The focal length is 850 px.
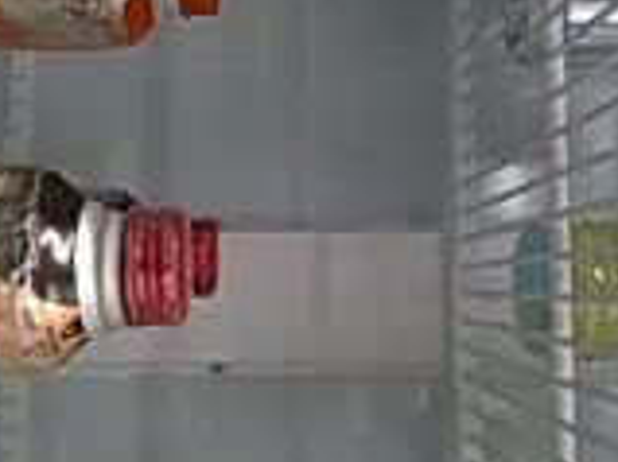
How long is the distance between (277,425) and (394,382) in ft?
0.260

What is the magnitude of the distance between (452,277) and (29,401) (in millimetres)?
282

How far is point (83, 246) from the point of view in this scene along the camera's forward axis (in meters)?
0.250

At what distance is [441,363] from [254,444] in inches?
5.07

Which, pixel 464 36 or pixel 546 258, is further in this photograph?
pixel 464 36

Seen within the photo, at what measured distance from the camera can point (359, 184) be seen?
55.3 centimetres

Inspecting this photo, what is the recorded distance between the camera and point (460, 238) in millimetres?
530

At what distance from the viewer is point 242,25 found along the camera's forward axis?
0.554 metres

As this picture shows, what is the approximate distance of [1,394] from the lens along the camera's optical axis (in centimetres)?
51.0

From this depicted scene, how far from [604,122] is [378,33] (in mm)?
154

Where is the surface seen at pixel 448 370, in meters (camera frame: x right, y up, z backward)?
(0.085, -0.087, -0.540)

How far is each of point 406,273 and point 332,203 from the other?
0.065 meters

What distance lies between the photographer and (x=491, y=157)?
0.519 metres

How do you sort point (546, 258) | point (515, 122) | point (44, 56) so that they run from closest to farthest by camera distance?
point (546, 258) → point (515, 122) → point (44, 56)

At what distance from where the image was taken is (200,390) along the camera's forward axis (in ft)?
1.773

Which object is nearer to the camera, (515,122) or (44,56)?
(515,122)

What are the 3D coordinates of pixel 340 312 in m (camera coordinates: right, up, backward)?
(0.018, -0.052, -0.541)

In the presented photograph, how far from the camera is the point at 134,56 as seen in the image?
21.70 inches

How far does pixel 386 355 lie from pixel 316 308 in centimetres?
5.3

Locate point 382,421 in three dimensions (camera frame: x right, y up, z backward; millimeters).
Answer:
(45, -121, -544)

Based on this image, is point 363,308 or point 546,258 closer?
point 546,258

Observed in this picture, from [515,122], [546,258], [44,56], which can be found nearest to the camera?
[546,258]

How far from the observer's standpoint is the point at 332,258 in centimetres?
54.2
